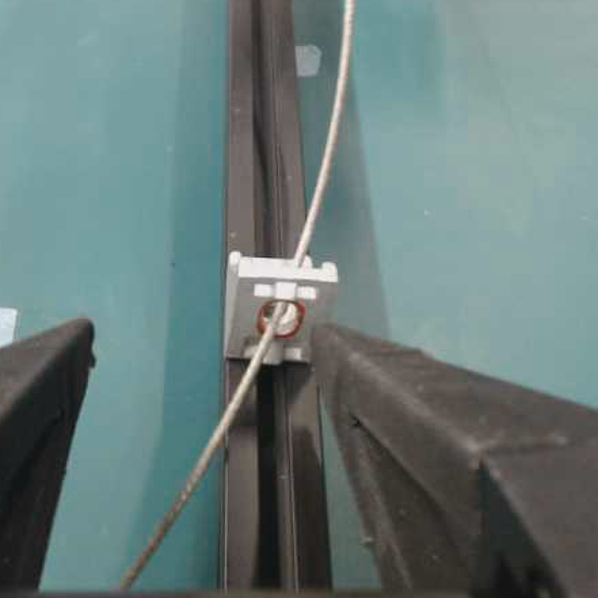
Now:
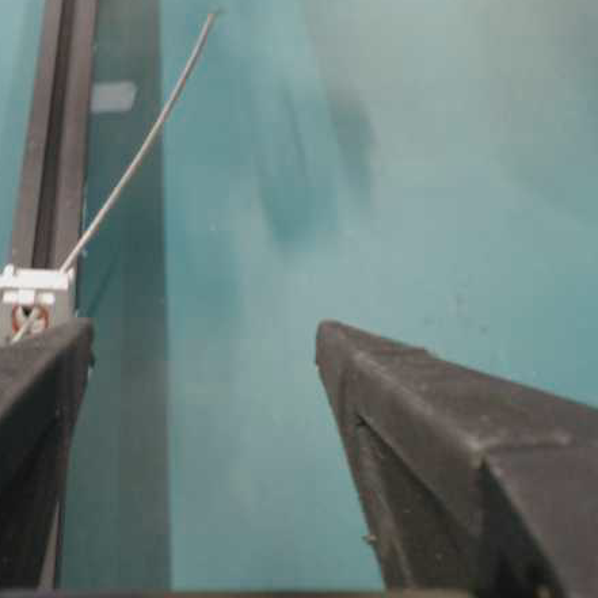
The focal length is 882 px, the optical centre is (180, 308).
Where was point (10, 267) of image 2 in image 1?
[239, 255]
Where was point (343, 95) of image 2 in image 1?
[556, 58]
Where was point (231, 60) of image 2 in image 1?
[423, 18]
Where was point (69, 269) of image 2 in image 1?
[304, 257]
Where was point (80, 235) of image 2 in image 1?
[305, 217]
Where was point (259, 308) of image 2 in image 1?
[493, 303]
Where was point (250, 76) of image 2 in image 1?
[447, 36]
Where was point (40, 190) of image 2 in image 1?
[253, 162]
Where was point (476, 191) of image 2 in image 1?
out of view
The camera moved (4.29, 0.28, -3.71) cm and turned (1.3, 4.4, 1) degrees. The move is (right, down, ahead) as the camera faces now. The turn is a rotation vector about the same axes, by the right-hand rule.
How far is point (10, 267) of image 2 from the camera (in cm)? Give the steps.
Same point in image 1: (239, 255)
Lens distortion: small
Without the rotation = (239, 255) rotated by (-1.3, -4.4, -1) degrees = (170, 275)
Shift in x = 170 - 10 = 160 px
Pixels from centre = 170 - 180 = -10 px
Depth = (focal length * move right - pixels from centre * move ahead) / shift = (882 * 4.29 - (-10) * (-3.71)) / 160 = (3783.78 - 37.1) / 160 = 3746.68 / 160 = 23.4 cm
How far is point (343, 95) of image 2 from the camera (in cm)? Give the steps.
Same point in image 1: (556, 58)
Lens distortion: small
Without the rotation = (556, 58) rotated by (-1.3, -4.4, -1) degrees = (472, 81)
Shift in x = 472 - 343 = 129 px
Pixels from centre = 472 - 180 = 292 px
Depth = (focal length * move right - pixels from centre * move ahead) / shift = (882 * 4.29 - 292 * (-3.71)) / 129 = (3783.78 - (-1083.32)) / 129 = 4867.1 / 129 = 37.7 cm
